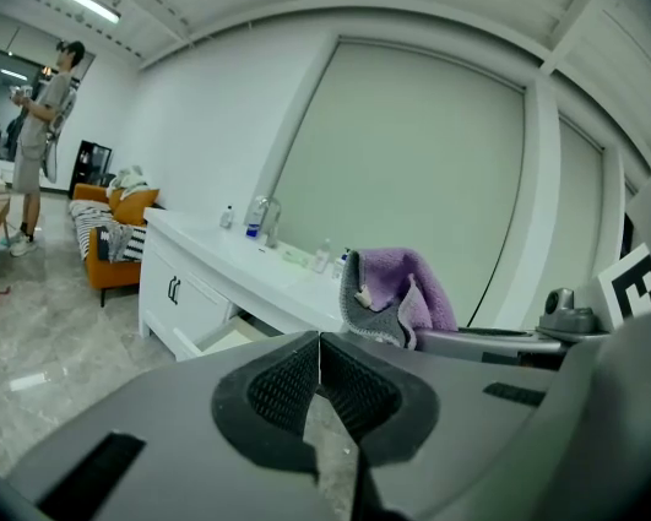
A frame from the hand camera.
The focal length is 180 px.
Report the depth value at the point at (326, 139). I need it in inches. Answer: ~42.3 in
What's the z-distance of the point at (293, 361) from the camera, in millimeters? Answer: ~82 mm
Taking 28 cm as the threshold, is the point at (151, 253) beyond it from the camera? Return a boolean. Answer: true
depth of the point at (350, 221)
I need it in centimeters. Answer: ~109.5 cm
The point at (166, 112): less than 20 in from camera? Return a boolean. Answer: false
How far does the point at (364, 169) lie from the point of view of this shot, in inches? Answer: ~40.9 in
